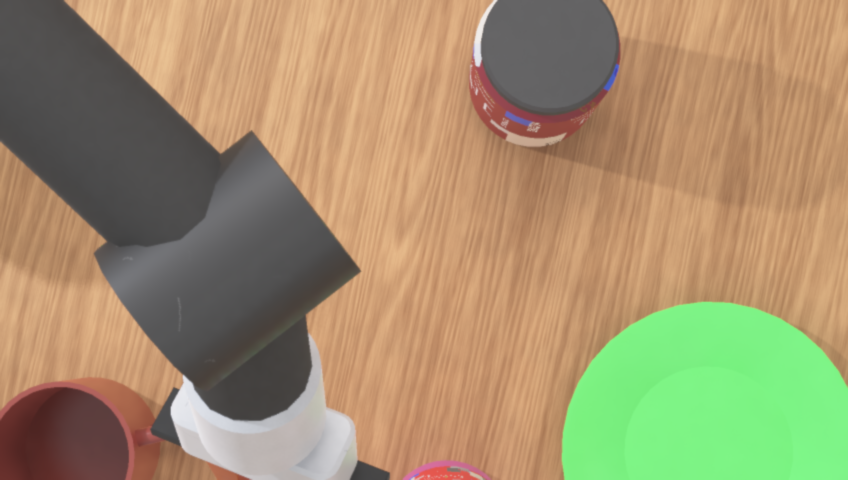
From the lens, the jar at 542,67 is about seventy-nine centimetres away.
Judging by eye, the mug at 78,433 is ninety centimetres from the camera.
The front-to-back separation from the spot at pixel 303,325 back to the spot at pixel 753,424 is forty-four centimetres.
